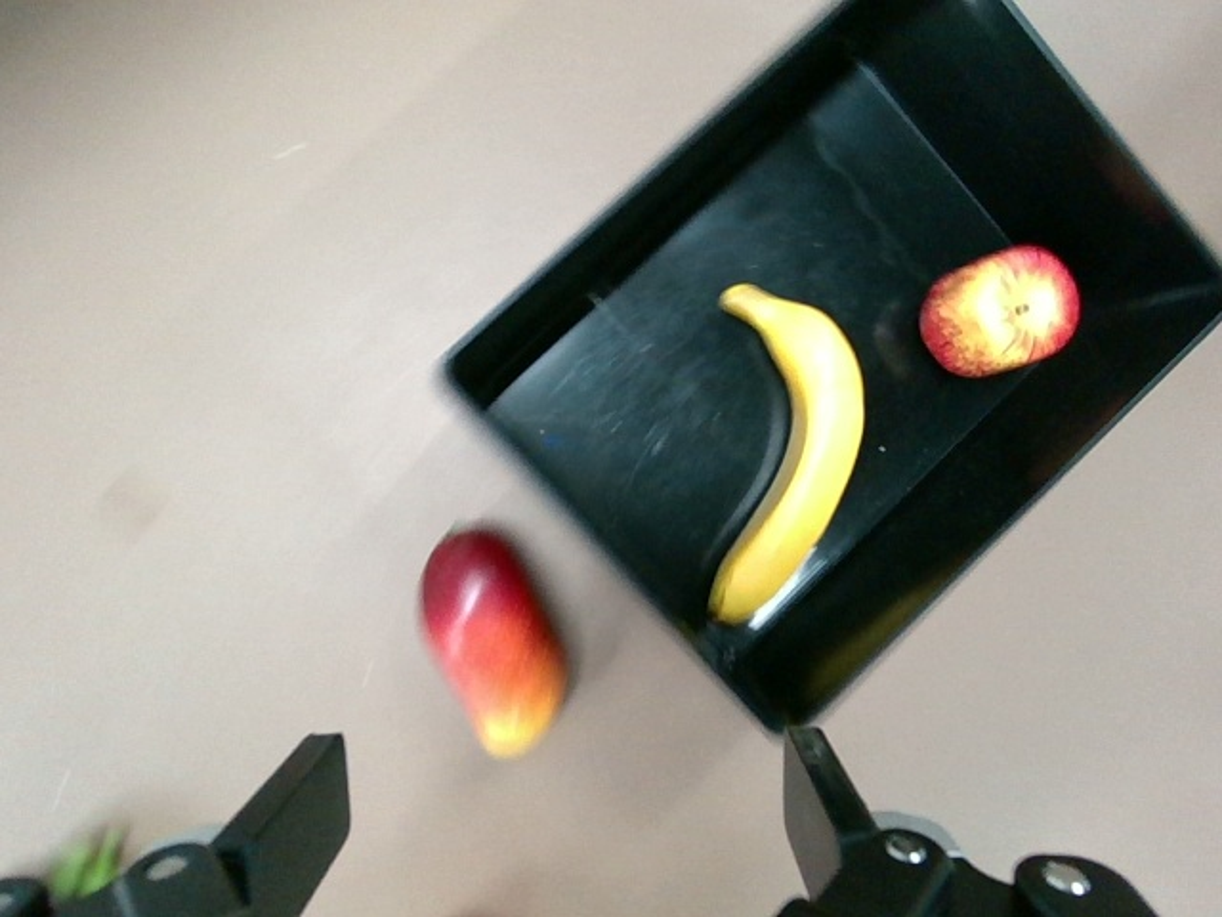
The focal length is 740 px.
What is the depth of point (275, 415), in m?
0.411
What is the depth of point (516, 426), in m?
0.425
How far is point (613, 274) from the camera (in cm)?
42.3
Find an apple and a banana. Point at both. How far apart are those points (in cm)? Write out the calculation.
Apple: at (999, 314), depth ≈ 38.1 cm
Banana: at (808, 344), depth ≈ 40.2 cm
Difference across the image ≈ 9.5 cm
Depth difference = 40.2 - 38.1 = 2.1 cm
Distance = √(difference across the image² + depth difference²) = √(9.5² + 2.1²) = 9.7 cm
